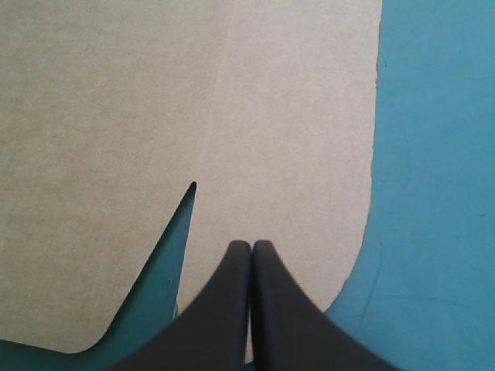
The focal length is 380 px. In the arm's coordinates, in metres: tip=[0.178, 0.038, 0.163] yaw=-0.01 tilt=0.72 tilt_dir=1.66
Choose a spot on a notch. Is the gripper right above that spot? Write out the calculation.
Notch: at (182, 209)
Where the gripper would land: (259, 282)
Gap right in the picture ≈ -0.041 m
Gap up in the picture ≈ 0.037 m
Picture right, in the arm's axes = (cos(yaw), sin(yaw)) = (cos(-0.01), sin(-0.01)) = (1.000, -0.010)
Picture up, in the arm's axes = (-sin(yaw), cos(yaw)) = (0.010, 1.000)
Move = gap right * picture right + gap up * picture up = -0.041 * (1.000, -0.010) + 0.037 * (0.010, 1.000) = (-0.041, 0.037) m
Goal = tip + move = (0.178, 0.038) + (-0.041, 0.037) = (0.137, 0.075) m
Distance to move = sqrt((-0.041)^2 + 0.037^2) = 0.055 m
Lined up (within 0.02 m)? 0.055 >= 0.02, so no
